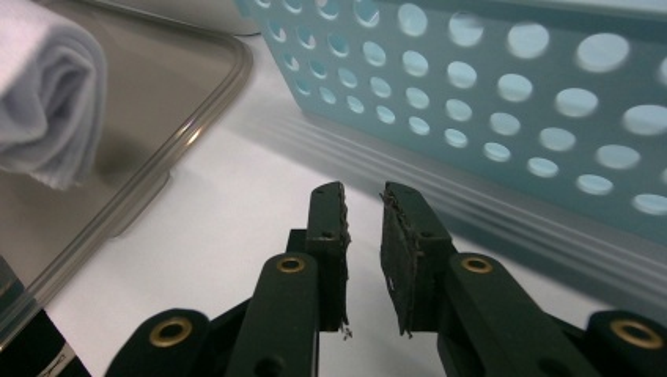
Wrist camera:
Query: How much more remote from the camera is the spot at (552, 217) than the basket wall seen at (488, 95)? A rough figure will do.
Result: 25 millimetres
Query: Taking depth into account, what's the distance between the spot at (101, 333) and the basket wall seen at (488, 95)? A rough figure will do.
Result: 172 millimetres
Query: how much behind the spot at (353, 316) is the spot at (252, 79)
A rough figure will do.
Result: 84 millimetres
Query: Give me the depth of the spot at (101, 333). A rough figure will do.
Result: 141 millimetres
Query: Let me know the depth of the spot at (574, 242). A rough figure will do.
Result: 119 millimetres
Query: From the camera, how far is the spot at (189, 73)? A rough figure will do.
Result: 222 millimetres
